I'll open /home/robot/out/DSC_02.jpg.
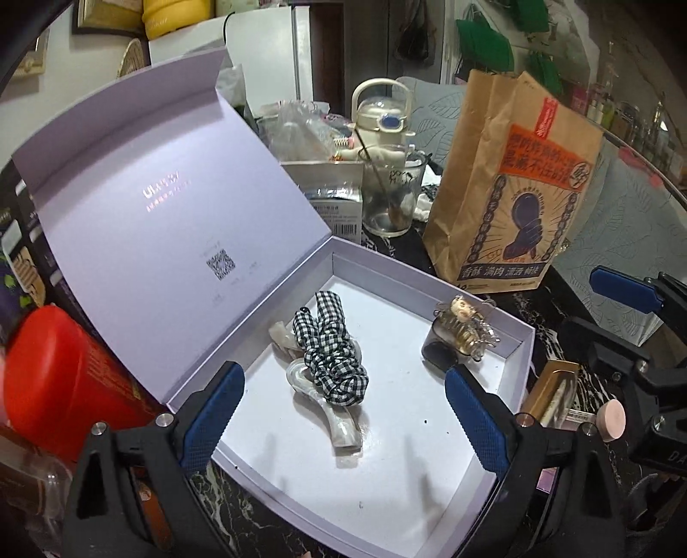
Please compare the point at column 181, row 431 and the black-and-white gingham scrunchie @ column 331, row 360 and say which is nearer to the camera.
point at column 181, row 431
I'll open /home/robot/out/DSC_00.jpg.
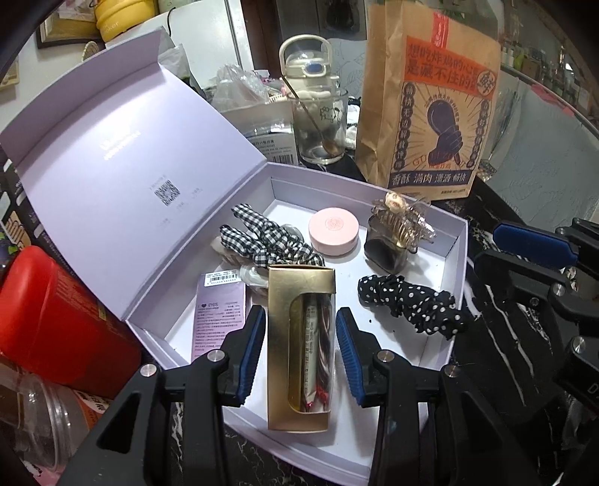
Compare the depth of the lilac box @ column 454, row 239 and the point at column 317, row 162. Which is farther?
point at column 317, row 162
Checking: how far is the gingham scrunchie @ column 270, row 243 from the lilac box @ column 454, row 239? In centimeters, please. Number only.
17.4
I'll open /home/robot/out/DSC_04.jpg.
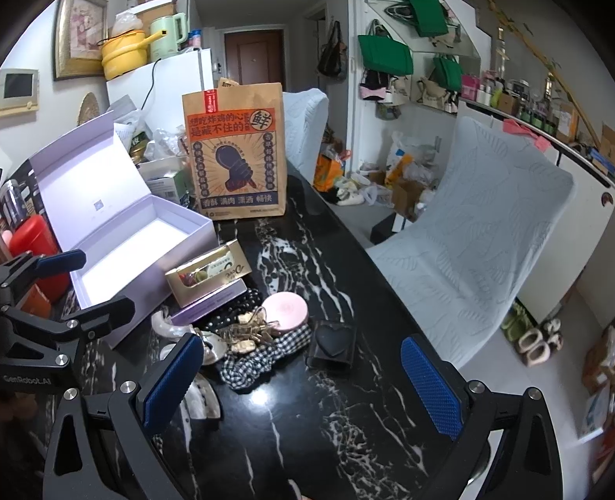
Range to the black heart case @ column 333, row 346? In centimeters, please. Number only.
20.1
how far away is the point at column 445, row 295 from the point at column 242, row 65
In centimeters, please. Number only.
396.6
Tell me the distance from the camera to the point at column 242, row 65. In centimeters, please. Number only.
281.2
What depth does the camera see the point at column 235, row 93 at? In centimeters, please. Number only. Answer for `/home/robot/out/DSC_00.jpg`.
28.4
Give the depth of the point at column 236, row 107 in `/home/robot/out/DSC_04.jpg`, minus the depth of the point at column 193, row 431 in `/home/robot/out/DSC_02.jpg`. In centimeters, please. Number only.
23.6
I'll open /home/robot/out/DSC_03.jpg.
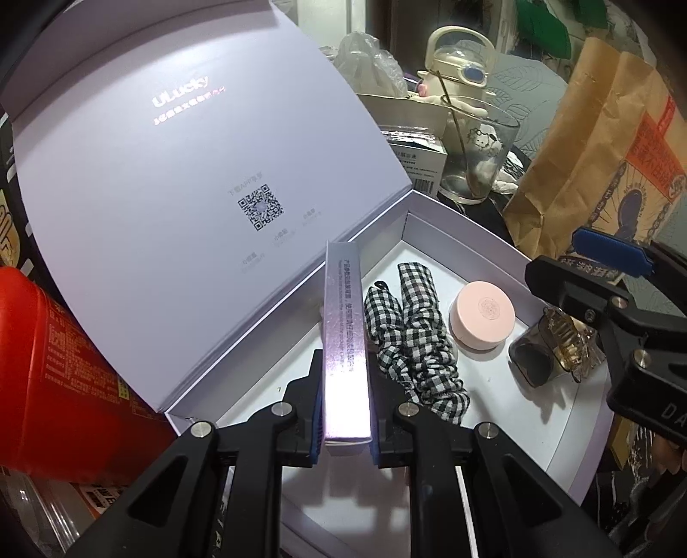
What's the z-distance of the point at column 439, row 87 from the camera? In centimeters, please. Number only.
23.7
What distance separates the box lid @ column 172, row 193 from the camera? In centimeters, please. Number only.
10.1
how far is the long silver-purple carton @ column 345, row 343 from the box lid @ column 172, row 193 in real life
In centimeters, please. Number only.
10.6
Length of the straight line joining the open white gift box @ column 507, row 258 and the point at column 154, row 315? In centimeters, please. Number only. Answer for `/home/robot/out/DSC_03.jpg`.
22.0
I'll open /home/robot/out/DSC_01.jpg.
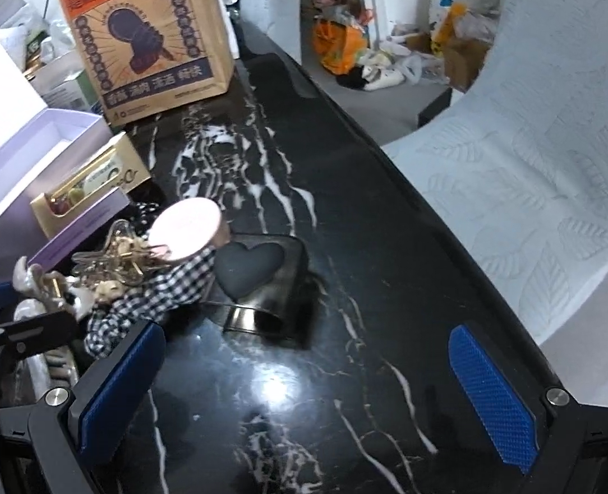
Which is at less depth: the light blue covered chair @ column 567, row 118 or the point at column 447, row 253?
point at column 447, row 253
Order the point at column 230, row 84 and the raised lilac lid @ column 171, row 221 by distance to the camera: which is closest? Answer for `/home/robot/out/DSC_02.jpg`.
raised lilac lid @ column 171, row 221
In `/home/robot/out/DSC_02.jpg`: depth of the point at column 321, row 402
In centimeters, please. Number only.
17.8
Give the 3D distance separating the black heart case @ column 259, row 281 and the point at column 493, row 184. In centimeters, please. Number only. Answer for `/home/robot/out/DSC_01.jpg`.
53.9
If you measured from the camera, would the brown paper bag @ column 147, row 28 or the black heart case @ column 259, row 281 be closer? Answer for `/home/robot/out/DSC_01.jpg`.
black heart case
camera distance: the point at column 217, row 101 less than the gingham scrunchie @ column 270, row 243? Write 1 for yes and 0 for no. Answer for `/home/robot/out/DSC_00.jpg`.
0
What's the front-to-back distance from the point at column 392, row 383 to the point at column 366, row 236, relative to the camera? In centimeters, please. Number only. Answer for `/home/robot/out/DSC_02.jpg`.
13.6
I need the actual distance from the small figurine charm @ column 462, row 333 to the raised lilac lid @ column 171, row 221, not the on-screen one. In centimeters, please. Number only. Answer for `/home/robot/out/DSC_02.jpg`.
24.7
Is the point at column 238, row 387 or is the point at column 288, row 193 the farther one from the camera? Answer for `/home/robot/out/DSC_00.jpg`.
point at column 288, row 193
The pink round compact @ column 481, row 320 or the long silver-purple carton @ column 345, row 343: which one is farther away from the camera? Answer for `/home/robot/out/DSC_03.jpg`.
pink round compact
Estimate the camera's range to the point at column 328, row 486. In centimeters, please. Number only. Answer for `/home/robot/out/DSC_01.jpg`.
12.1
